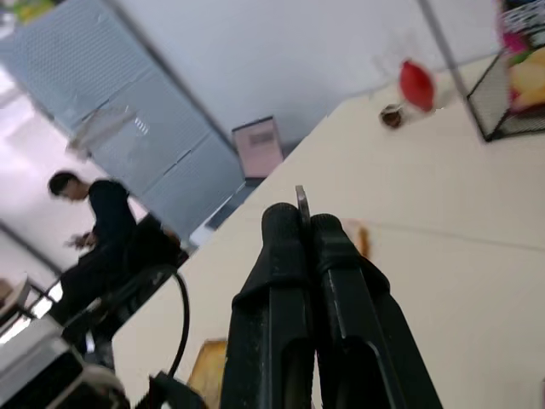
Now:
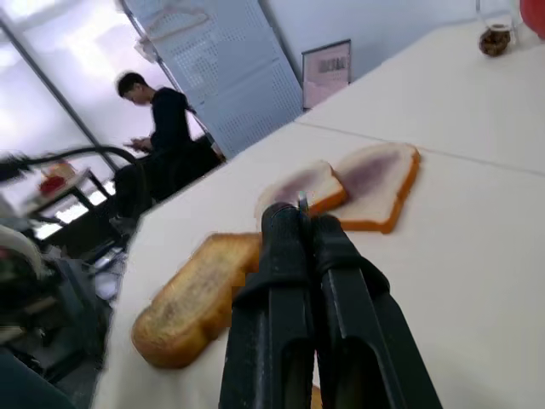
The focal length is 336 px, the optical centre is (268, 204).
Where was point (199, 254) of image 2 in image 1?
[200, 362]
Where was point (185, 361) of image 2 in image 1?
out of view
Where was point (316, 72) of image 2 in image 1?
[249, 145]
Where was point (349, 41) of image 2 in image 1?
[272, 117]
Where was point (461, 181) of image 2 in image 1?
[401, 249]
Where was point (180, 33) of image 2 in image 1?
[111, 132]
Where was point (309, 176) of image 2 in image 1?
hidden
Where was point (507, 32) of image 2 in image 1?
[398, 112]
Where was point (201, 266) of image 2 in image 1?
[206, 374]
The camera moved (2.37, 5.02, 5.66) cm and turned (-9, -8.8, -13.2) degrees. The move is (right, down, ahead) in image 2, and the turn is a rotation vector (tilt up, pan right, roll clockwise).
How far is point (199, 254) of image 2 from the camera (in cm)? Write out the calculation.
Match in image 1: (200, 362)
Lens distortion: small
Without the rotation = (200, 362) rotated by (9, 8.8, 13.2) degrees = (229, 287)
Shift in y = 287 - 254 = 33 px
Pixels from centre = 287 - 204 = 83 px
Depth = (focal length × move down - pixels from centre × move ahead) / shift = (336 × 5.02 - 83 × 5.66) / 33 = (1686.72 - 469.78) / 33 = 1216.94 / 33 = 36.9 cm
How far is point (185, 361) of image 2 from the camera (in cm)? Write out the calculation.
Match in image 1: out of view, so can't triangulate
Estimated depth ≈ 26.0 cm
